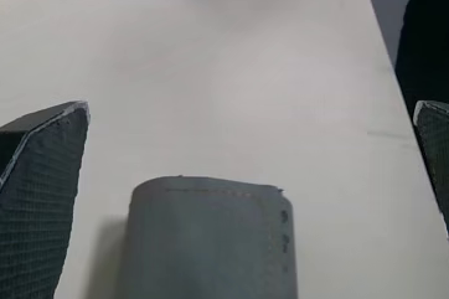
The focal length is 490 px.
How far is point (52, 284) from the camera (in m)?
0.081
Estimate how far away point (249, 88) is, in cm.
24.9
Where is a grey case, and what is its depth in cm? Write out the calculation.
Location: (206, 282)
Opposite edges: (119, 274), (295, 274)
Size in pixels = 295 - 119 = 176 px
Actual size ≈ 5.7 cm
Distance = focal length × actual size / size in pixels = 490 × 5.7 / 176 = 15.9 cm
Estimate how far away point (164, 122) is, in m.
0.229
